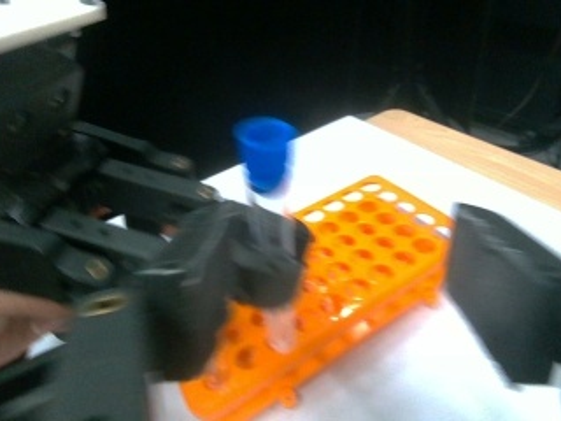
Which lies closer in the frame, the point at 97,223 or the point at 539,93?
the point at 97,223

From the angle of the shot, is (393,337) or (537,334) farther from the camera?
(393,337)

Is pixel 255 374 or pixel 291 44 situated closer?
pixel 255 374

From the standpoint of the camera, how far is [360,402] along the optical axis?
258 mm

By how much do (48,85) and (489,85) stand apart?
157.4 centimetres

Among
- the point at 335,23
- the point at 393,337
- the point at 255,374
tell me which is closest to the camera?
the point at 255,374

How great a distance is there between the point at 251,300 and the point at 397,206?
0.234m

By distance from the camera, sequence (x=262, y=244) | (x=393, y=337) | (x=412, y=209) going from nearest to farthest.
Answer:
(x=262, y=244)
(x=393, y=337)
(x=412, y=209)

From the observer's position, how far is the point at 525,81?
1297mm

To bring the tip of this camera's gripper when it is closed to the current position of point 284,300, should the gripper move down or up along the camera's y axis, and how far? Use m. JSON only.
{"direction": "down", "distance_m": 0.027}

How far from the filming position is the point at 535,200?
0.378m

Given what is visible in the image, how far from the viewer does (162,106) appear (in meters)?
1.023

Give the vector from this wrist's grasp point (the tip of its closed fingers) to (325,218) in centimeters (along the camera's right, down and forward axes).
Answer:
(2.5, 0.1, 22.9)

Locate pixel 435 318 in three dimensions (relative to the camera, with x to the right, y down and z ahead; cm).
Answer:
(12.4, 8.6, 29.7)

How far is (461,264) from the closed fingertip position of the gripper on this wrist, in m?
0.036

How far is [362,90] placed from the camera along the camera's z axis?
1558mm

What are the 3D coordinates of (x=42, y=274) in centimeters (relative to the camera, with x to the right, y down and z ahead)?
(-7.8, 2.1, 13.0)

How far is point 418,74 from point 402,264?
1.438m

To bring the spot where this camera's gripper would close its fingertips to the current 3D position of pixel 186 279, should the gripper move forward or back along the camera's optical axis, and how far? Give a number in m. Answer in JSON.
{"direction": "back", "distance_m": 0.041}

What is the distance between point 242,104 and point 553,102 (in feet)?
3.677

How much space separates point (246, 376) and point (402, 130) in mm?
454

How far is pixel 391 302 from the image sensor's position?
0.289 metres

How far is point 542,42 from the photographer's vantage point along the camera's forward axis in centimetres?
119.8

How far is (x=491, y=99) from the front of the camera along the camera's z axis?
1407mm

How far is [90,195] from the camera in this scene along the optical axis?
16.4 cm

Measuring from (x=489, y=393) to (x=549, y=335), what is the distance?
0.737ft

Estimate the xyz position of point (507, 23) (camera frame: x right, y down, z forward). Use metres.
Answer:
(0.773, -0.636, 1.243)
